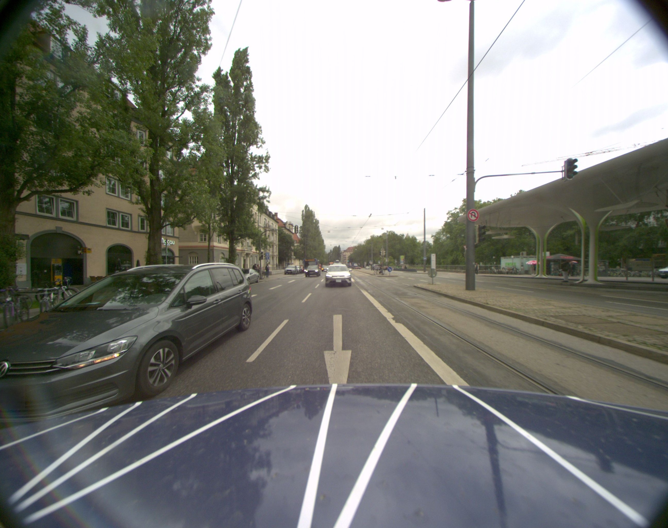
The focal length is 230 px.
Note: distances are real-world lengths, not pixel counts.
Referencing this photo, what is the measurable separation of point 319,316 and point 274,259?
2832 inches

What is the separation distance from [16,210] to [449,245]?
87.1 metres

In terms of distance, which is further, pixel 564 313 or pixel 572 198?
pixel 572 198

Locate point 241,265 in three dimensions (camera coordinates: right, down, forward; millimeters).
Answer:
(-19996, -328, 49721)

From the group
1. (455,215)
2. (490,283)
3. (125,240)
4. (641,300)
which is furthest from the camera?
(455,215)

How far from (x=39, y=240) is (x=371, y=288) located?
23059 mm

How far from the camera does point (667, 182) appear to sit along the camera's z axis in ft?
46.5

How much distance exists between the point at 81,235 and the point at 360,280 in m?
23.2

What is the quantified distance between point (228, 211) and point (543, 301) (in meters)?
28.7

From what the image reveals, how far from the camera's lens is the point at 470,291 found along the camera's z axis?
11194 millimetres

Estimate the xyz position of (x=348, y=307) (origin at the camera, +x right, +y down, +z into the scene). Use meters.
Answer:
(0.50, 1.57, 8.99)

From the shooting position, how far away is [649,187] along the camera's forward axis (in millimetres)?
14536

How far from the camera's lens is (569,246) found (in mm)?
56224

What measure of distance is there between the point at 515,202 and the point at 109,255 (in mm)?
34284

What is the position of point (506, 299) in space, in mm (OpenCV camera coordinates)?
(6670, 1285, 9127)

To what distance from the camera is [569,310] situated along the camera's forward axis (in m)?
6.95

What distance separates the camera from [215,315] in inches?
171

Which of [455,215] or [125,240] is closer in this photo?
[125,240]

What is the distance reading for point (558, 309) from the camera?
7.07 meters

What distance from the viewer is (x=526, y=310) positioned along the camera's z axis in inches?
282

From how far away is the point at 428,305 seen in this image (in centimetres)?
904

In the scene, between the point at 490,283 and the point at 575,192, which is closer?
the point at 575,192

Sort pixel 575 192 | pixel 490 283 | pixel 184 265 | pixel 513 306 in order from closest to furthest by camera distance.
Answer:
pixel 513 306
pixel 575 192
pixel 490 283
pixel 184 265
